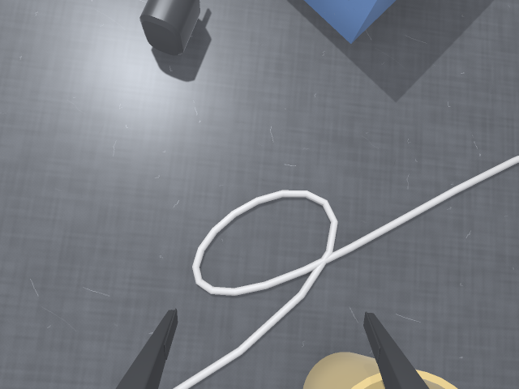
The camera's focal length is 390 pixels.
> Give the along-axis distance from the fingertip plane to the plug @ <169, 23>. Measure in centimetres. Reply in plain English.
In the pointing direction, the distance still to close between the jaws and the plug @ <169, 23> is 12.9 cm.
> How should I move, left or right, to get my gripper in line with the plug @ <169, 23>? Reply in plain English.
To grasp the plug @ <169, 23>, the jaws have to slide left.
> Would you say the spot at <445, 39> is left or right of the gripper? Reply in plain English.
The spot at <445, 39> lies to the gripper's right.
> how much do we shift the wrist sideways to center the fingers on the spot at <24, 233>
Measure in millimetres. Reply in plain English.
The left-right offset of the spot at <24, 233> with respect to the end effector is 147 mm left.
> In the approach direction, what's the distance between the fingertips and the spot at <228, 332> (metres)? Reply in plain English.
Along where the gripper points, the separation between its tips and the spot at <228, 332> is 0.071 m.
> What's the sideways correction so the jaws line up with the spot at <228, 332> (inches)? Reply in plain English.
Measured left/right from the fingertips, the spot at <228, 332> sits 0.9 in left.
